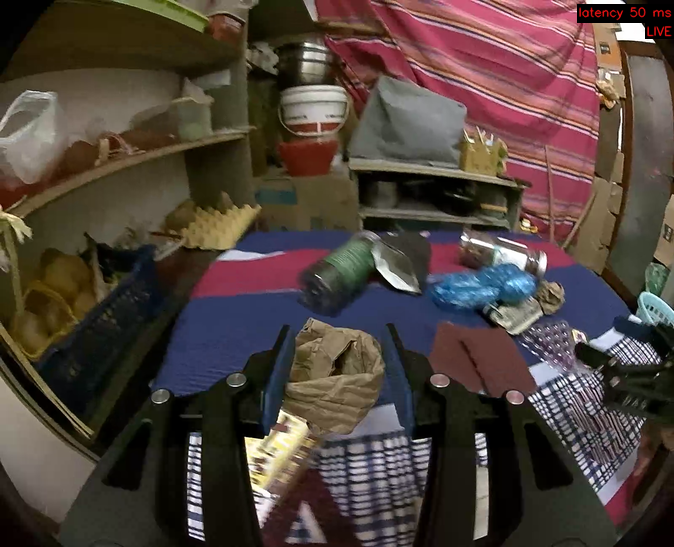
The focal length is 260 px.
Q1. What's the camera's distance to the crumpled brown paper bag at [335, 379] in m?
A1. 0.099 m.

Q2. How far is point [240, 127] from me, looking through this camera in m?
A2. 0.723 m.

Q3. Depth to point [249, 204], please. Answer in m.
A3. 0.851 m.

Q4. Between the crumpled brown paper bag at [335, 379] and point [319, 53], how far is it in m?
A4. 1.210 m.

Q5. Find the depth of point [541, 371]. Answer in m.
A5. 0.199 m.

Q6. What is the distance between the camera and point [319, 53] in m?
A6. 0.829 m.

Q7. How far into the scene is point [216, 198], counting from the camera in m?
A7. 0.841 m.

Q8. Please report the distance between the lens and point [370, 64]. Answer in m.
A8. 0.996 m.

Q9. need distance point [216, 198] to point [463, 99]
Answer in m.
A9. 1.257 m.

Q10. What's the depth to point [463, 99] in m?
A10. 1.018 m.

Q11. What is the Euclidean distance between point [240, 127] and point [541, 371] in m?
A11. 0.941 m.

